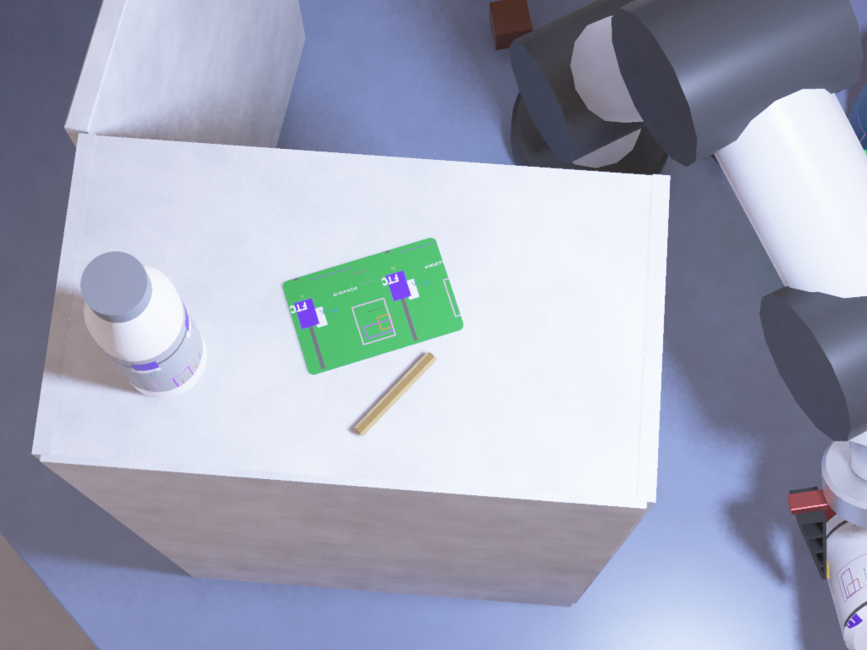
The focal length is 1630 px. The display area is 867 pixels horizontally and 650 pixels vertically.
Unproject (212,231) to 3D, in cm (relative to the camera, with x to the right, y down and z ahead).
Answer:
(-11.9, -5.0, 87.7)

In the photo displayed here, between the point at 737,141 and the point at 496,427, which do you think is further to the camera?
the point at 737,141

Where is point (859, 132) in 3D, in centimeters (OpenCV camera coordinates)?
(37.2, -16.8, 142.1)

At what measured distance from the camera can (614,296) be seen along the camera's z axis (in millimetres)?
866

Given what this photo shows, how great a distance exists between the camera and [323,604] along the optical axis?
4.433ft

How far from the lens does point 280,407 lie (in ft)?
2.792

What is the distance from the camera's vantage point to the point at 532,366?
2.808ft

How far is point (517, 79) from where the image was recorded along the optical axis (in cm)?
135.0

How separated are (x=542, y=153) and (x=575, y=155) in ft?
0.402

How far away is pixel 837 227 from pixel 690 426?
15.88 inches

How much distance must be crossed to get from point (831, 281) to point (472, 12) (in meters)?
0.574

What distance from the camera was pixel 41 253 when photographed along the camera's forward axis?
1434mm

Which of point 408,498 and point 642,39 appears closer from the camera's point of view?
point 408,498

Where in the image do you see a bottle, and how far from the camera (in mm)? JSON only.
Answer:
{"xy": [142, 325], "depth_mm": 747}

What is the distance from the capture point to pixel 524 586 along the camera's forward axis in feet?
4.019

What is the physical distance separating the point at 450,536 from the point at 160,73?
339 millimetres

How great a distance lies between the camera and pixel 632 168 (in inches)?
55.64
